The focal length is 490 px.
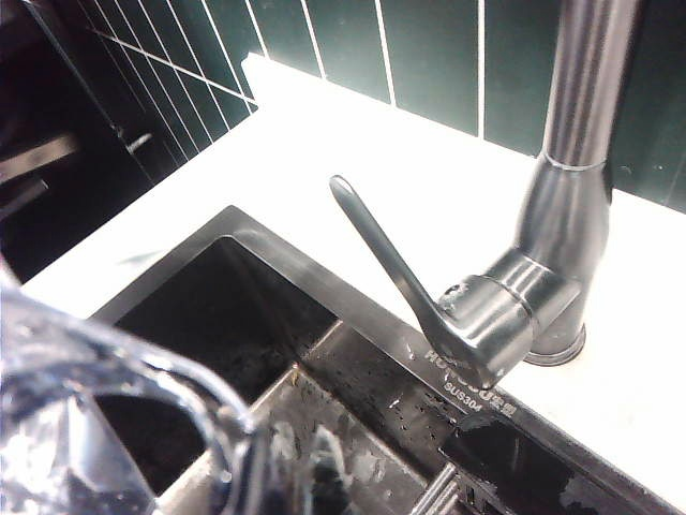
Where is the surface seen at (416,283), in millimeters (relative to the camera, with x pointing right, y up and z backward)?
(29, -12, -210)

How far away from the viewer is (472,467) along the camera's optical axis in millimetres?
251

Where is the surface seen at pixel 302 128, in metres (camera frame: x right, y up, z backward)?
(-0.045, 0.124, -0.473)

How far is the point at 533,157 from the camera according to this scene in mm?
306

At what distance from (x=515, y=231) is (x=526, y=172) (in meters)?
0.107

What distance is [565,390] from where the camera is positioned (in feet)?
0.890

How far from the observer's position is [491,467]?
24.9 centimetres

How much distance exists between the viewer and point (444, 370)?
0.287 metres

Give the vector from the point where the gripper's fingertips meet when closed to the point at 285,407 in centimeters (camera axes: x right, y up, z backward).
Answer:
(-5.8, -12.2, -42.0)

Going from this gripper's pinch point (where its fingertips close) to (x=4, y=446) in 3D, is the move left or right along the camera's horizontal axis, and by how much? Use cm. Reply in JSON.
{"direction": "left", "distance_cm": 6.8}

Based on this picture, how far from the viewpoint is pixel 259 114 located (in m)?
0.511

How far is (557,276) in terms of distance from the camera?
8.54 inches

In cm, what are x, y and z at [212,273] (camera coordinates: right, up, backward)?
(-11.4, -1.4, -40.8)

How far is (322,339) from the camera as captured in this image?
397 mm

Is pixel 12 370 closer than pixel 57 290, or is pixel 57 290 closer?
pixel 12 370

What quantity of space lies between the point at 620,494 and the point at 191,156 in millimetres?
798

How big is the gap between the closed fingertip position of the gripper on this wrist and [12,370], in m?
0.079

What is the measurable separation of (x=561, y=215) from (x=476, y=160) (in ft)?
0.498

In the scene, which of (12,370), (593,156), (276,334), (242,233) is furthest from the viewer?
(276,334)

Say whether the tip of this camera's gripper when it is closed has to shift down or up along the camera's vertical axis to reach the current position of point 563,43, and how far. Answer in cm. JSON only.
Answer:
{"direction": "up", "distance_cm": 10.2}

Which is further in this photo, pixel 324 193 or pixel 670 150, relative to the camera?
pixel 324 193

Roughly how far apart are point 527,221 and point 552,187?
0.024 metres

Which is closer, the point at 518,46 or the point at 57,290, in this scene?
the point at 518,46

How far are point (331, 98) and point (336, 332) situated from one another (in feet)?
0.656

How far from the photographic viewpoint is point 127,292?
0.386 meters

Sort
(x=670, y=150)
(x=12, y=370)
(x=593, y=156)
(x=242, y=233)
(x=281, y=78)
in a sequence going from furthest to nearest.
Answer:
(x=281, y=78), (x=242, y=233), (x=670, y=150), (x=593, y=156), (x=12, y=370)

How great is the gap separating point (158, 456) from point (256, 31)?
0.400 metres
